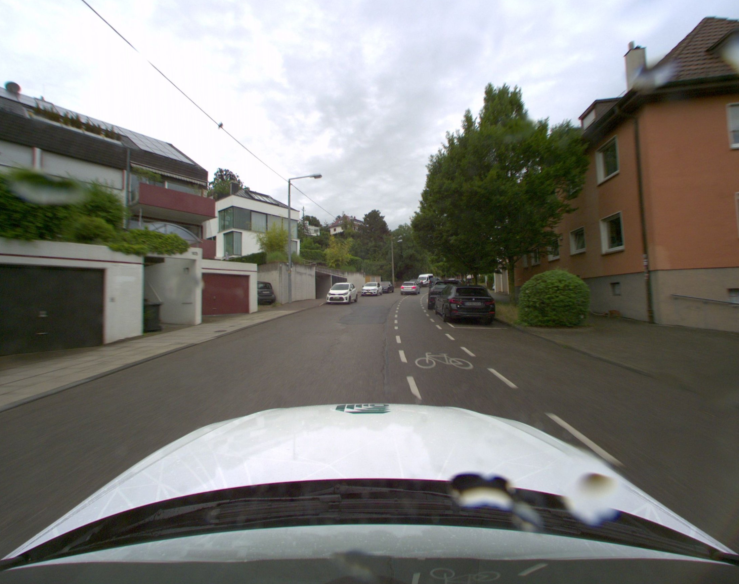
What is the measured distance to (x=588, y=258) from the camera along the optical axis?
49.2ft

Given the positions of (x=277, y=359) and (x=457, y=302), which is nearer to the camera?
(x=277, y=359)

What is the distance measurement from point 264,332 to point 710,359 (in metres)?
10.4

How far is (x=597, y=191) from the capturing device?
14.0 metres

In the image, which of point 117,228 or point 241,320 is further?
point 241,320

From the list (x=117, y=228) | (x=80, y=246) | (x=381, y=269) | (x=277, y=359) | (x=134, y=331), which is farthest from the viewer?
(x=381, y=269)

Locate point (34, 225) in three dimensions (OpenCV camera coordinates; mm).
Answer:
(-8227, -1610, 7614)

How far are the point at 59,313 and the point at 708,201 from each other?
19.4 m

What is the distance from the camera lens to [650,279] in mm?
11283

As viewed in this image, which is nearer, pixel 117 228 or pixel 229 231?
pixel 117 228

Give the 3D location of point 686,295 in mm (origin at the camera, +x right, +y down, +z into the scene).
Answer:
(10070, 98, 10802)

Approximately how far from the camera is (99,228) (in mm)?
9319

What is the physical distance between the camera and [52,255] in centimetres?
799

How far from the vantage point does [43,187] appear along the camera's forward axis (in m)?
7.77

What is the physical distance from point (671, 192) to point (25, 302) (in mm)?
18957

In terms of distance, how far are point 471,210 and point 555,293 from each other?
5137mm

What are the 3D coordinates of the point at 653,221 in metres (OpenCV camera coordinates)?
(9.31, -2.29, 11.02)

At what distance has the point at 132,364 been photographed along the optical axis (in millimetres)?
6025

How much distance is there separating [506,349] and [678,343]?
162 inches

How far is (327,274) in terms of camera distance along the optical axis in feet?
104

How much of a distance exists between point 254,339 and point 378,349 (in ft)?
12.0

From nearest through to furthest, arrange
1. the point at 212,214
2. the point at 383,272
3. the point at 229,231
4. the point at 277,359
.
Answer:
1. the point at 277,359
2. the point at 212,214
3. the point at 229,231
4. the point at 383,272

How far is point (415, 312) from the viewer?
54.2 feet
